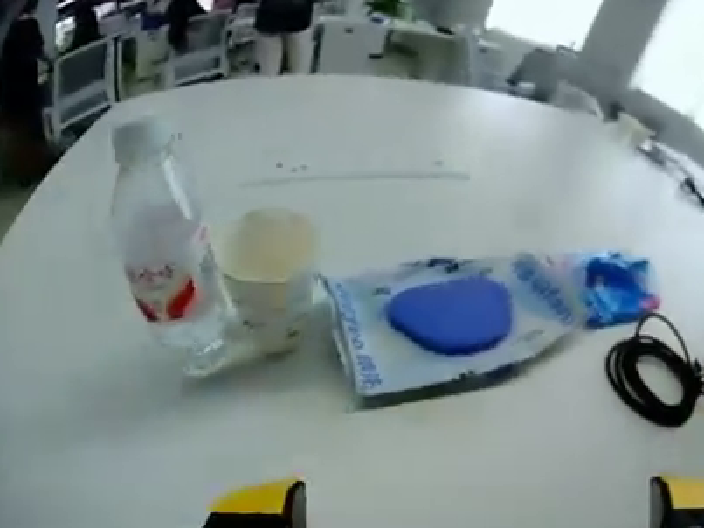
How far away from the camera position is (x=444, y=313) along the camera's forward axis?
0.29m

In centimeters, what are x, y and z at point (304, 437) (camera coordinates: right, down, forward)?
(-3.5, 10.7, 21.7)

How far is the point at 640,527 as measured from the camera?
0.494 ft

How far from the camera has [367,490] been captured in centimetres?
19.1

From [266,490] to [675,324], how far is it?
1.518ft

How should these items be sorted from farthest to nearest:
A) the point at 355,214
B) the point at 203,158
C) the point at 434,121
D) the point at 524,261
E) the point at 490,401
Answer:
the point at 434,121 → the point at 203,158 → the point at 355,214 → the point at 524,261 → the point at 490,401

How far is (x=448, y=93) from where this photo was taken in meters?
0.90

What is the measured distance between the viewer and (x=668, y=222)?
53.1 centimetres

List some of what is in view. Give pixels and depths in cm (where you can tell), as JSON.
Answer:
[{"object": "blue tissue pack", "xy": [621, 287], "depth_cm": 33.5}, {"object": "paper cup", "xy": [269, 268], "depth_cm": 23.6}, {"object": "white table", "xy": [448, 472], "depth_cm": 20.0}, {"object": "coiled black cable", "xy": [657, 376]}, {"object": "clear water bottle", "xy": [163, 263]}, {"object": "blue lid", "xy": [455, 320], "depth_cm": 28.3}]

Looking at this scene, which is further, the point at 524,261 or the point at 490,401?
the point at 524,261

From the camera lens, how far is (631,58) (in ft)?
6.08

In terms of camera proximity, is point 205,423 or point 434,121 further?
point 434,121

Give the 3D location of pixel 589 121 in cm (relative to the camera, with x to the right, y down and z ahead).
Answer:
(79.2, -55.6, 106.6)

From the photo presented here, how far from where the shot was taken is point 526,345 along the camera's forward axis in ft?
0.87

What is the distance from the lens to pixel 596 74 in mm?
1856

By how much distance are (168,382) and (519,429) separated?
0.26 metres

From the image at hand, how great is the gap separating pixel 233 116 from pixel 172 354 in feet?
1.69

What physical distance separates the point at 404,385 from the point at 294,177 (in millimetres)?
315
